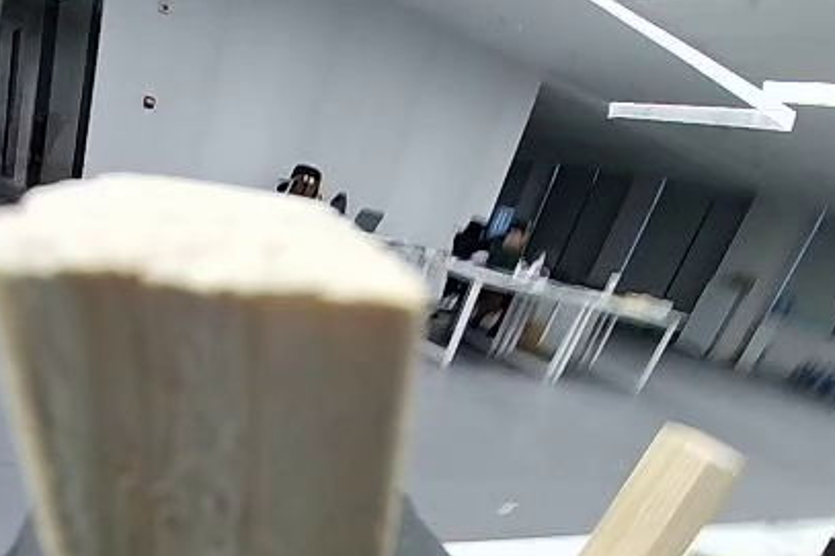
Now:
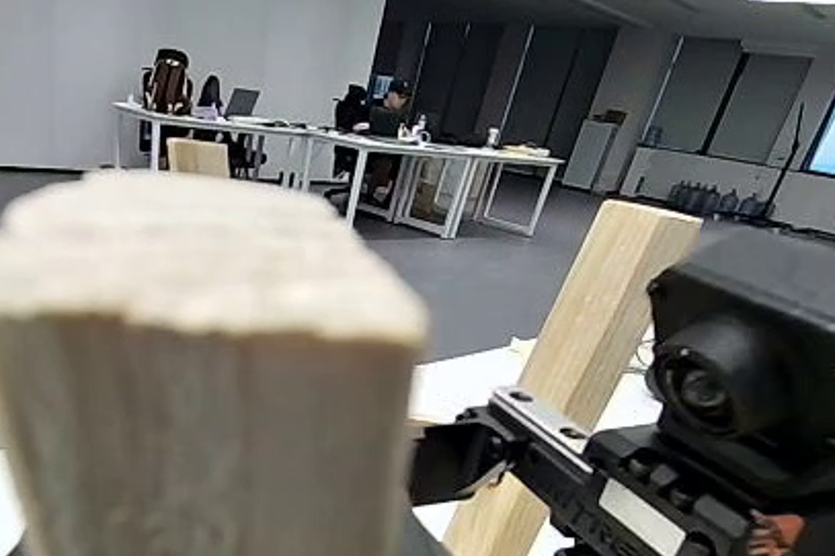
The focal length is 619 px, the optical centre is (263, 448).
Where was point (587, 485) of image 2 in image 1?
moved
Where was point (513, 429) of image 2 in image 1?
moved
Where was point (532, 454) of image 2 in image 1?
moved
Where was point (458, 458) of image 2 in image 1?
moved
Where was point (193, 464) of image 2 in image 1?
moved
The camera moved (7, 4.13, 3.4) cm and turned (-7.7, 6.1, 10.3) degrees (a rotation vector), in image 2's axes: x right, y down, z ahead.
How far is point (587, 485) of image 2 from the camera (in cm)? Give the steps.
Match in image 1: it moved, so can't triangulate
Depth by eye ≈ 16.7 cm
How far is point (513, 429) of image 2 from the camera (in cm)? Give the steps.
Match in image 1: it moved, so can't triangulate
Depth by eye ≈ 19.0 cm
